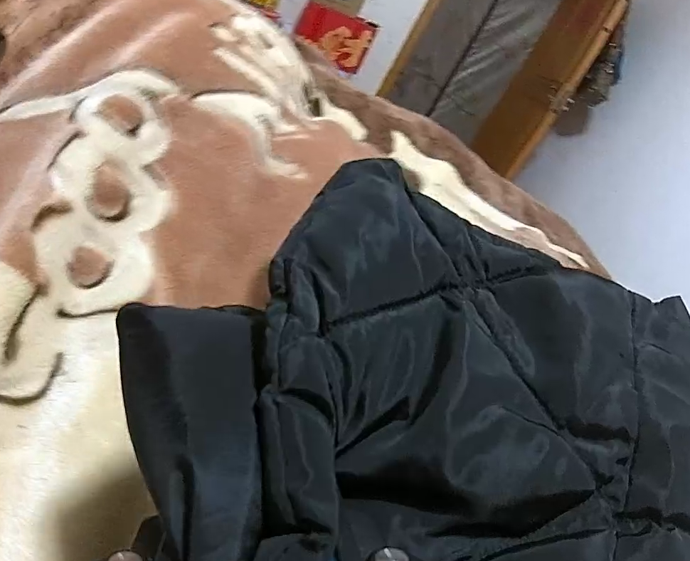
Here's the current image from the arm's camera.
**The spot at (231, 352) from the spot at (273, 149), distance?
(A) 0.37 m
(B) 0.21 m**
A

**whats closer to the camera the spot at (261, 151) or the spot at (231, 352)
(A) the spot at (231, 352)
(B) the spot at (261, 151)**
A

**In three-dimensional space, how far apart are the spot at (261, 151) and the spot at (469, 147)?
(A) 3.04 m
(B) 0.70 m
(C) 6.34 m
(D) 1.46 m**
A

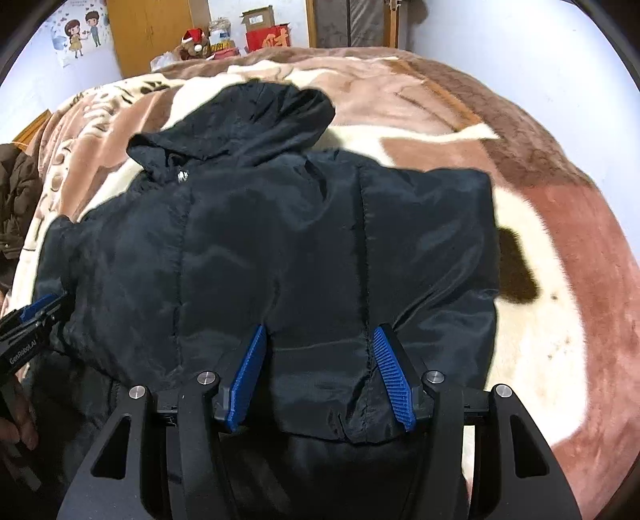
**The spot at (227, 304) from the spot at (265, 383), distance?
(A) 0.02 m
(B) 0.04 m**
B

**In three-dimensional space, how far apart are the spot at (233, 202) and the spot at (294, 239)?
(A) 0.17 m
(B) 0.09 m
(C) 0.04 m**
C

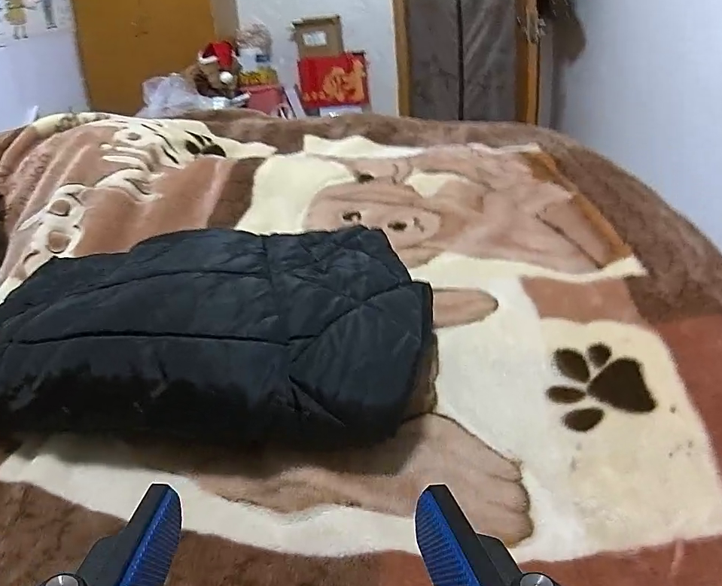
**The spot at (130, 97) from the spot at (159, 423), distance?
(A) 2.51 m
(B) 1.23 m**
A

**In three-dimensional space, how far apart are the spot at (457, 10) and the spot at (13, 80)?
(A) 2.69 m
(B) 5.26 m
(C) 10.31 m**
A

